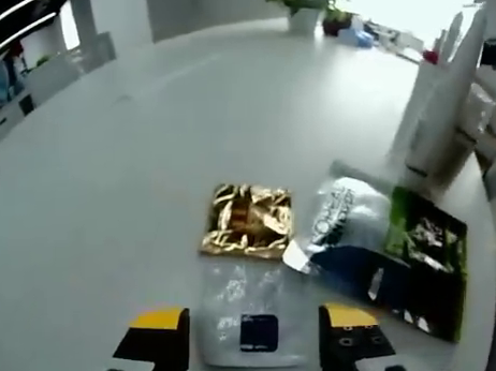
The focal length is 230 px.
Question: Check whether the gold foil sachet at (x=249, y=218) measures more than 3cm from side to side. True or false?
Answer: True

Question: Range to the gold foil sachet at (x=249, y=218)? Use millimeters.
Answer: Approximately 167mm

